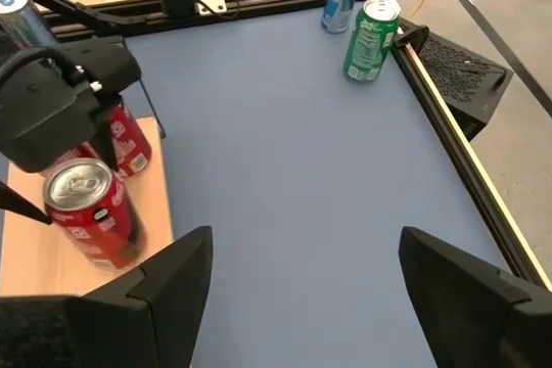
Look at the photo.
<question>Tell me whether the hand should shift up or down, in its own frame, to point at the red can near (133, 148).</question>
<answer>down</answer>
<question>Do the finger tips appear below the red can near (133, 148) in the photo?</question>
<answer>yes</answer>
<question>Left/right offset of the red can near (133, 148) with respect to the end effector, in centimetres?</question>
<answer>left by 18.6</answer>
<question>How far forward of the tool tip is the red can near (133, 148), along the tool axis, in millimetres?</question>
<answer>288</answer>
